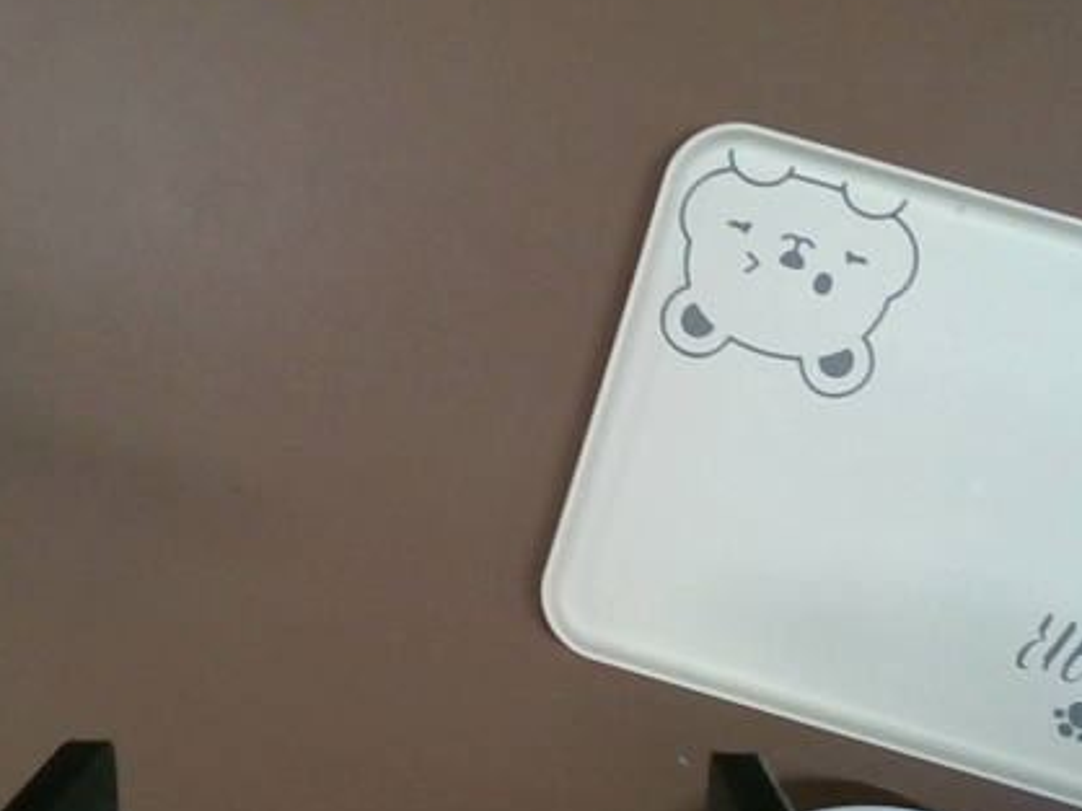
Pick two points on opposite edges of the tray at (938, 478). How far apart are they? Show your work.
True span ≈ 26.8 cm
Opposite edges: (904, 751), (1065, 217)
Span in the image = sqrt((1065 - 904)^2 + (751 - 217)^2) = 558 px
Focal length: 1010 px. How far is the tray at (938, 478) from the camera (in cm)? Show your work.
Distance = focal length * true span / span in the image = 1010 * 26.8 / 558 = 48.5 cm
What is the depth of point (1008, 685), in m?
0.485
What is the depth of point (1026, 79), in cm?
47.3
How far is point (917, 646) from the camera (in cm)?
48.7
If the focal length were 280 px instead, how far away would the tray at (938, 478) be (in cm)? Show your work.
Distance = focal length * true span / span in the image = 280 * 26.8 / 558 = 13.4 cm
